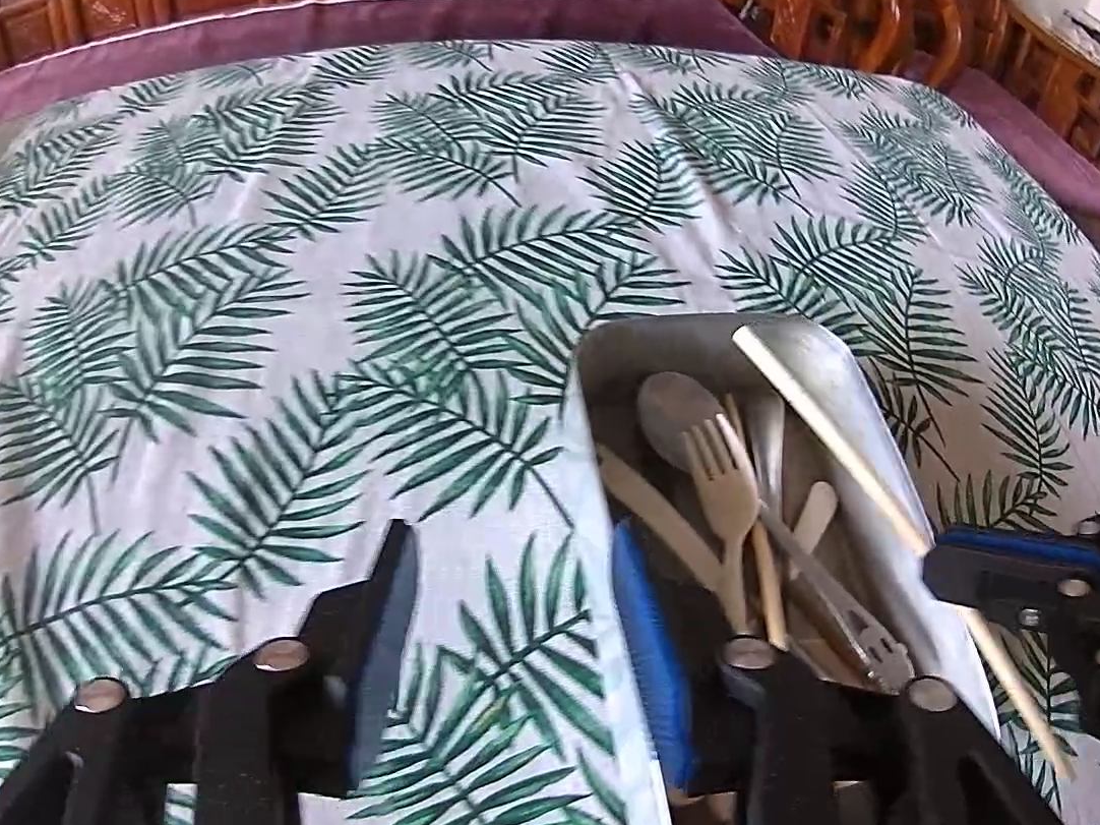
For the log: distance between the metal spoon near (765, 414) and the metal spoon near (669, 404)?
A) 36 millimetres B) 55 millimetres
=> B)
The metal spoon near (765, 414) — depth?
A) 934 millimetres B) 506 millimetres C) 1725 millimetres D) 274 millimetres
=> D)
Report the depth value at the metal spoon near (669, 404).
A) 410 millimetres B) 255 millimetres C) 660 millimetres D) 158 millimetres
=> B)
